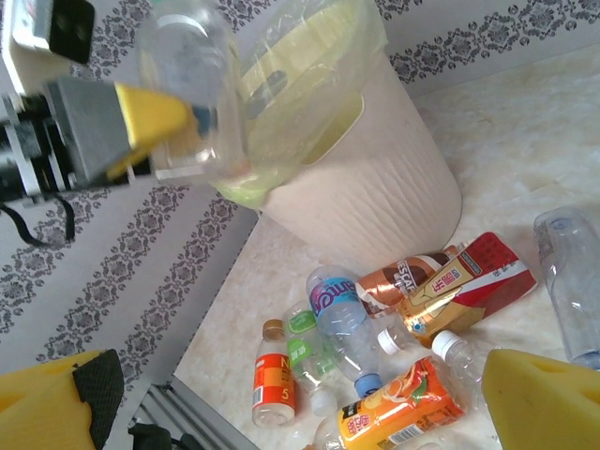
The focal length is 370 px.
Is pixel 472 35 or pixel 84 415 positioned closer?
pixel 84 415

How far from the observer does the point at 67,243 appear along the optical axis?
71.4cm

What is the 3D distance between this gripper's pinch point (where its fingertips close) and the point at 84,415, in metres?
0.05

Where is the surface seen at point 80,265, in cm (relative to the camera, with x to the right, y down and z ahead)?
(-43.9, 7.3, 72.9)

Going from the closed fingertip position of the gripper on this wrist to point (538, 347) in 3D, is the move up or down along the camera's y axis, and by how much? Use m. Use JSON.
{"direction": "down", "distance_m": 0.084}

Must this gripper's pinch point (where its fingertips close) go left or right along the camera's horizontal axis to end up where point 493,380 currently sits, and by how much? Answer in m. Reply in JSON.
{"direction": "right", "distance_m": 0.047}

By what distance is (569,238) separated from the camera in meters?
0.36

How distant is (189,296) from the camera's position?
876mm

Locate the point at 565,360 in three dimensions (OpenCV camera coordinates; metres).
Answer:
(0.253, 0.125, 0.347)

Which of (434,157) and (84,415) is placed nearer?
(84,415)

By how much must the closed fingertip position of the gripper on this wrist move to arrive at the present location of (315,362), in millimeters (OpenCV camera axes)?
(19, 141, 393)

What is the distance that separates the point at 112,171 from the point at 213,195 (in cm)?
70.5

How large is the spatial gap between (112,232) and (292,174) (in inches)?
22.08

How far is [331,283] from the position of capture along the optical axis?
1.710 feet

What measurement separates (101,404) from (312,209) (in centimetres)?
34.1

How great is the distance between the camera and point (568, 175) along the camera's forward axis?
0.45 metres

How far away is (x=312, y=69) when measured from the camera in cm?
33.3

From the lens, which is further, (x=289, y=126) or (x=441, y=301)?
(x=441, y=301)

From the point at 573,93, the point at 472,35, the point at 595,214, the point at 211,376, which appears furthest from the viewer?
the point at 211,376

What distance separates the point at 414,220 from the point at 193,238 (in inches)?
22.86

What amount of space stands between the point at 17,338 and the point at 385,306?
26.13 inches

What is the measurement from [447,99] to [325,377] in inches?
21.04

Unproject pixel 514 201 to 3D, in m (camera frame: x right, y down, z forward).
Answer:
(0.279, -0.036, 0.477)

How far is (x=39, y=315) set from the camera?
68.7cm

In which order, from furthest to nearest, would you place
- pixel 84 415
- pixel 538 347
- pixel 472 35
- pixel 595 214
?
1. pixel 472 35
2. pixel 595 214
3. pixel 538 347
4. pixel 84 415

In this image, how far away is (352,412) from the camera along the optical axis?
0.40 m

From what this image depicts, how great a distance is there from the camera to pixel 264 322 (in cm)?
67.8
